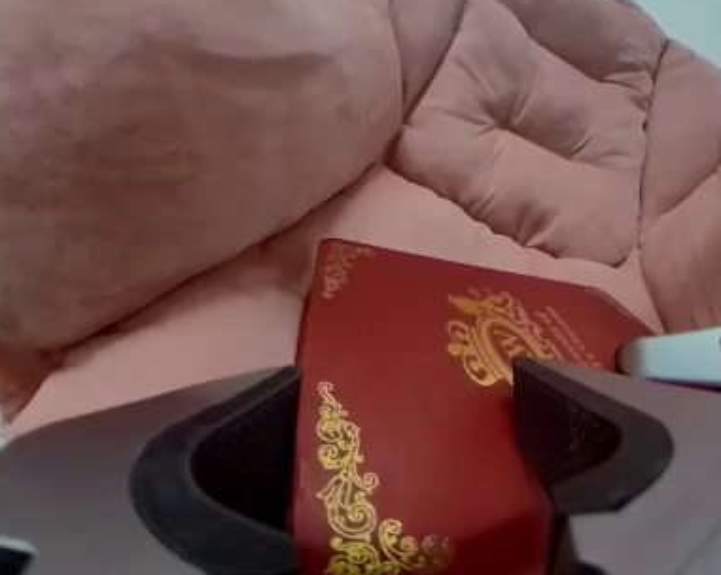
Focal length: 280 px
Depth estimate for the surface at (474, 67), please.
The depth is 26.2 centimeters.

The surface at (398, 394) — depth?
Roughly 11.8 centimeters from the viewpoint.

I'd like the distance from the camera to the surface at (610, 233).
Estimated at 27.3 centimeters.

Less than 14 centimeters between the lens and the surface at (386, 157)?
No.

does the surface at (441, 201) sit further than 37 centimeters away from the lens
No.

